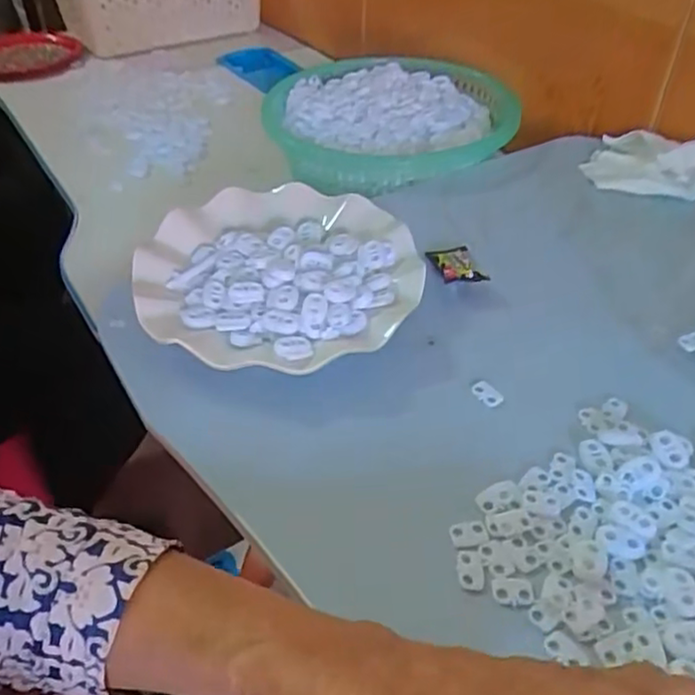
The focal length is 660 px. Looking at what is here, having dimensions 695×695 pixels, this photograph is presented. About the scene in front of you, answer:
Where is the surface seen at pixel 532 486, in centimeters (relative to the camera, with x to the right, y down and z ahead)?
(9.5, 7.1, 34.0)

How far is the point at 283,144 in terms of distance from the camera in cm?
62.5

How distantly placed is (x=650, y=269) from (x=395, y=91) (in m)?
0.33

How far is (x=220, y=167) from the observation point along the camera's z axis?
711mm

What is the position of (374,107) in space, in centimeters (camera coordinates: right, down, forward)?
(2.7, -23.8, 65.7)

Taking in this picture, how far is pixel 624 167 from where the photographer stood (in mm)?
576

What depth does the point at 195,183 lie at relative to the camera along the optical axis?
0.76 metres

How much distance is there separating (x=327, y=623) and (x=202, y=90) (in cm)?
85.9

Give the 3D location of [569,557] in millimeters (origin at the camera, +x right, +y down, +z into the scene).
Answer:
(104, 99, 312)

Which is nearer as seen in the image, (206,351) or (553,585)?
(553,585)

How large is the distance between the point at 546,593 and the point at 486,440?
0.297 ft

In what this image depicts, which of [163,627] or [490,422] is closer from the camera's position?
[163,627]

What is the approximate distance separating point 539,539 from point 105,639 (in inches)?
7.78

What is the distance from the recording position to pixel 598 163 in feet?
1.91

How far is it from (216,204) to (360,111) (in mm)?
234

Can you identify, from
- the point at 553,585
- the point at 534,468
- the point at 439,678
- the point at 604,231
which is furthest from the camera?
the point at 604,231

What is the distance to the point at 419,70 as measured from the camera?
700 millimetres

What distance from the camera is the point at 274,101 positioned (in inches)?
27.89

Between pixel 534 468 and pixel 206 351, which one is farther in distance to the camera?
pixel 206 351

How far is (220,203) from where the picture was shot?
0.49 metres

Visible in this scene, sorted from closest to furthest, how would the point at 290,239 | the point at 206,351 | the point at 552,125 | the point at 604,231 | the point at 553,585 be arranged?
the point at 553,585
the point at 206,351
the point at 290,239
the point at 604,231
the point at 552,125

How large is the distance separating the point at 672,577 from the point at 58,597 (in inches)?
10.37

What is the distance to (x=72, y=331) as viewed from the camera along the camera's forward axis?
3.335ft
